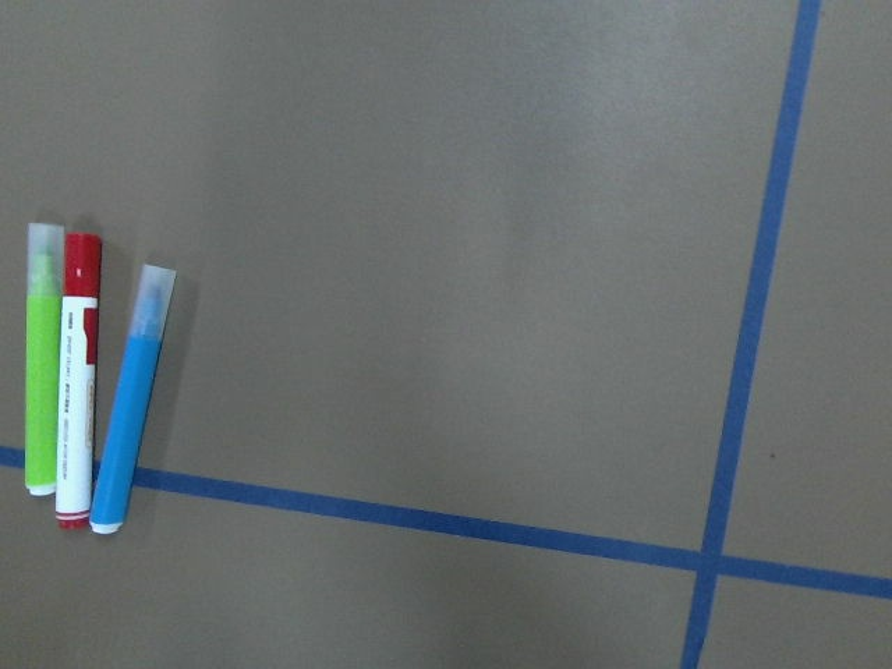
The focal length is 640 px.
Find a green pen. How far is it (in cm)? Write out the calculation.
Location: (45, 236)
Edges: (39, 495), (46, 223)
Span in pixels = sqrt((46 - 39)^2 + (495 - 223)^2) = 272 px
True span: about 13.3 cm
Distance from the camera = focal length * true span / span in pixels = 640 * 13.3 / 272 = 31.3 cm
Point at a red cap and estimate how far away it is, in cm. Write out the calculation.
Location: (81, 247)
Edges: (81, 295), (83, 232)
Span in pixels = sqrt((83 - 81)^2 + (295 - 232)^2) = 63 px
True span: about 3.0 cm
Distance from the camera = focal length * true span / span in pixels = 640 * 3.0 / 63 = 30.5 cm
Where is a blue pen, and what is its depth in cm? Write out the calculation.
Location: (156, 282)
Edges: (104, 532), (159, 268)
Span in pixels = sqrt((159 - 104)^2 + (532 - 268)^2) = 270 px
True span: about 13.1 cm
Distance from the camera = focal length * true span / span in pixels = 640 * 13.1 / 270 = 31.1 cm
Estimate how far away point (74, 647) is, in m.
0.324
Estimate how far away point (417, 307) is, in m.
0.315
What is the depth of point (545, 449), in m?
0.314
